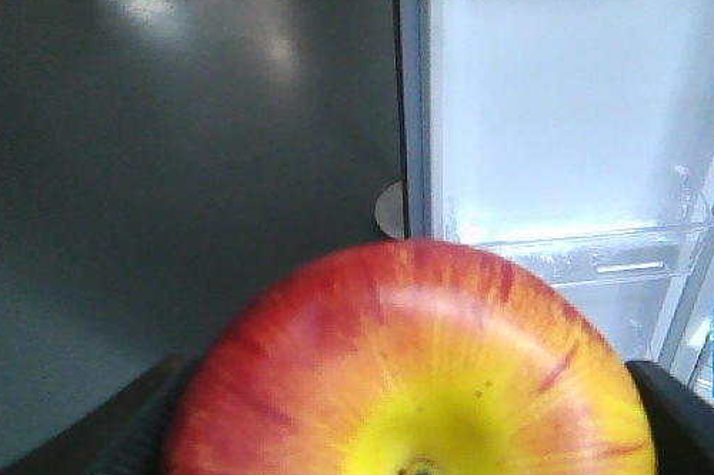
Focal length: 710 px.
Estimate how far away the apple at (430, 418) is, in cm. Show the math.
Real size ≈ 6.4 cm
Opposite edges: (174, 418), (646, 418)
Size in pixels = 646 - 174 = 472 px
Distance from the camera = focal length × real size / size in pixels = 710 × 6.4 / 472 = 9.6 cm
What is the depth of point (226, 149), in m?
2.186
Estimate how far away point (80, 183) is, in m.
2.085
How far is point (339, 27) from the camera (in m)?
2.738
